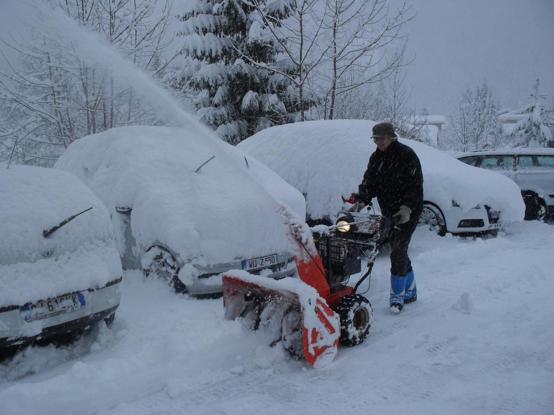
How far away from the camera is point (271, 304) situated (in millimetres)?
3291

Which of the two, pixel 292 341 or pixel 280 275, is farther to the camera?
pixel 280 275

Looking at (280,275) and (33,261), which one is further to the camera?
(280,275)

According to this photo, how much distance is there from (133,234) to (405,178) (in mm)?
2888

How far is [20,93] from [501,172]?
10843 mm

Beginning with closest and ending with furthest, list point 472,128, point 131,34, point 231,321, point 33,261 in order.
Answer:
point 33,261 < point 231,321 < point 131,34 < point 472,128

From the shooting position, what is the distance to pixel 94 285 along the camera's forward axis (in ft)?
10.1

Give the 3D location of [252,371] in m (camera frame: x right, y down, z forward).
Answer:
(-0.18, 1.20, 2.99)

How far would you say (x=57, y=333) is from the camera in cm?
285

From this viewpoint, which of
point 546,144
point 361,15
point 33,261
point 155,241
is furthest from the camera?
point 546,144

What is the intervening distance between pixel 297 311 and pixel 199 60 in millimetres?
13618

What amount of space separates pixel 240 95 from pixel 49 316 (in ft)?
44.9

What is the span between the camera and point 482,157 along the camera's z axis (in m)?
10.3

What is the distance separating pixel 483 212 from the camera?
278 inches

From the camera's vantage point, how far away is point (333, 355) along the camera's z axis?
3023 millimetres

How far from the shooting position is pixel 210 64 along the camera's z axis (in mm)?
14797

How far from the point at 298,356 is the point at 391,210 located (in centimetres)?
184

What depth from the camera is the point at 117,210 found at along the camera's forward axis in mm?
4465

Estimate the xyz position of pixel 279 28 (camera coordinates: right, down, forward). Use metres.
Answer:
(0.07, -5.38, 12.26)

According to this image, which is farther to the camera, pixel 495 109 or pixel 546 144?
pixel 495 109

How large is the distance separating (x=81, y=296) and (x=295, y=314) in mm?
1589

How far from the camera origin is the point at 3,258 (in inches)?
104

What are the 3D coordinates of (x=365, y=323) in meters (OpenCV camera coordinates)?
(0.74, 0.98, 3.44)
